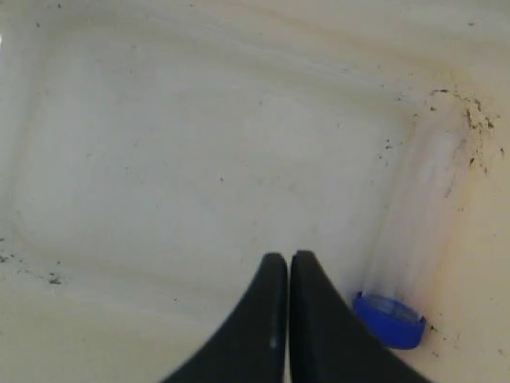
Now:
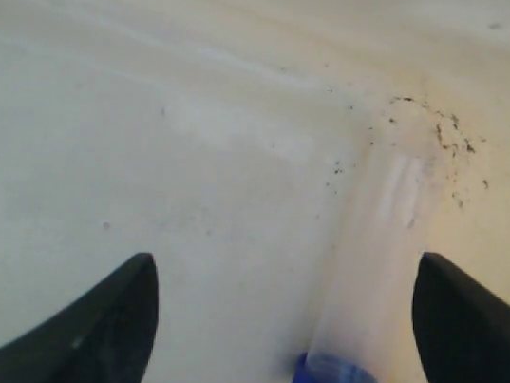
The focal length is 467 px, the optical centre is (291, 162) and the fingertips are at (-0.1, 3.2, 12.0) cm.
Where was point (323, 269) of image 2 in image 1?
[376, 224]
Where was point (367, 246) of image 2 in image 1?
[410, 206]
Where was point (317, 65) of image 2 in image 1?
[371, 66]
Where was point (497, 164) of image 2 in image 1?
[508, 134]
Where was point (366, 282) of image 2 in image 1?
[408, 236]
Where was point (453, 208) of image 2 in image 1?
[480, 174]
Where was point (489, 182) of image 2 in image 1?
[504, 150]
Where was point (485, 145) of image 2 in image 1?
[500, 121]
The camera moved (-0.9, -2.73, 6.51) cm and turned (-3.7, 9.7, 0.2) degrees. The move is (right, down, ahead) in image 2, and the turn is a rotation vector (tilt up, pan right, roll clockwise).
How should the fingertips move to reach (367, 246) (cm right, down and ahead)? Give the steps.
Same point in image 1: (410, 206)
Lens distortion: small
Corrected for the turn = (410, 206) rotated by (3.7, -9.7, -0.2) degrees = (328, 175)
Disparity in y = 175 − 246 = -71 px
Pixels from centre = 175 − 162 = 13 px
Depth = (focal length × move down − pixels from centre × move ahead) ÷ disparity = (467 × (-2.73) − 13 × 6.51) ÷ (-71) = (-1274.91 − 84.63) ÷ (-71) = -1359.54 ÷ (-71) = 19.1 cm
Right of the camera = (x − centre x) × depth ÷ focal length = (367 − 291) × 19.1 ÷ 467 = 3.1 cm
Down from the camera = (y − centre y) × depth ÷ focal length = (246 − 162) × 19.1 ÷ 467 = 3.4 cm
Offset = (right, down, depth) − fingertips = (3.1, 3.4, 19.1) − (-0.1, 3.2, 12.0) = (3.2, 0.2, 7.1) cm
If I closed now, would that point be between the fingertips? no
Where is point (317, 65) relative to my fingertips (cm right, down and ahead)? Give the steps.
Same point in image 1: (371, 66)
Lens distortion: small
Corrected for the turn = (371, 66) rotated by (3.7, -9.7, -0.2) degrees = (291, 36)
Disparity in y = 36 − 65 = -29 px
Pixels from centre = 36 − 162 = -126 px
Depth = (focal length × move down − pixels from centre × move ahead) ÷ disparity = (467 × (-2.73) − (-126) × 6.51) ÷ (-29) = (-1274.91 − (-820.26)) ÷ (-29) = -454.65 ÷ (-29) = 15.7 cm
Right of the camera = (x − centre x) × depth ÷ focal length = (317 − 291) × 15.7 ÷ 467 = 0.9 cm
Down from the camera = (y − centre y) × depth ÷ focal length = (65 − 162) × 15.7 ÷ 467 = -3.3 cm
Offset = (right, down, depth) − fingertips = (0.9, -3.3, 15.7) − (-0.1, 3.2, 12.0) = (1.0, -6.5, 3.7) cm
If I closed now, would that point be between the fingertips? no
